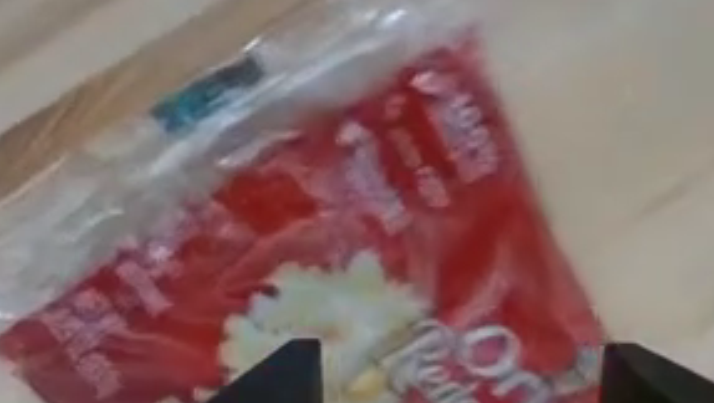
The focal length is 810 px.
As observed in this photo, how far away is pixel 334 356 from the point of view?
7.10 inches

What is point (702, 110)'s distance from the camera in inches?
7.88

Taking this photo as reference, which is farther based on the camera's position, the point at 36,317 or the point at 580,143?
the point at 580,143

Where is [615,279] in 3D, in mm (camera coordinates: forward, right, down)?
(210, 69, 21)

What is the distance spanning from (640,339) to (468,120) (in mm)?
90

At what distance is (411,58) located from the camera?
16.9cm

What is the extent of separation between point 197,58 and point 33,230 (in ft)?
0.15

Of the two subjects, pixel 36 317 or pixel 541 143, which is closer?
pixel 36 317

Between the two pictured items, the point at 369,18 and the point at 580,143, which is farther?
the point at 580,143

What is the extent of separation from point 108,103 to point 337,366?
0.07 metres

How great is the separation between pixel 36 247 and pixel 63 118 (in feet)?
0.09

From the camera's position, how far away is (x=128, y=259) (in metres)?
0.16

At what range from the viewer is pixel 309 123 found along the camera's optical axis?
16.6cm

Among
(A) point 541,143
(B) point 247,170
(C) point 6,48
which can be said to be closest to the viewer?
(C) point 6,48

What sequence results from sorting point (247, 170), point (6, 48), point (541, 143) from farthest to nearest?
point (541, 143)
point (247, 170)
point (6, 48)

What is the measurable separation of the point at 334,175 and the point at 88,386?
69 millimetres

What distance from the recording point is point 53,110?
15.0 centimetres

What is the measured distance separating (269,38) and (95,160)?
0.04 meters

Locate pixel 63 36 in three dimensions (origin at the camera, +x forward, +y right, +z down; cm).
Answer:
(14.6, -5.2, -2.9)

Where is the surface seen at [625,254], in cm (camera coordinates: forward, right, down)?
(20.8, 7.1, 1.4)

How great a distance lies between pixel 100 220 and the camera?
0.16 meters

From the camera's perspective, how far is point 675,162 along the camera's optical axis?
0.666 feet

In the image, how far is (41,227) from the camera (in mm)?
157
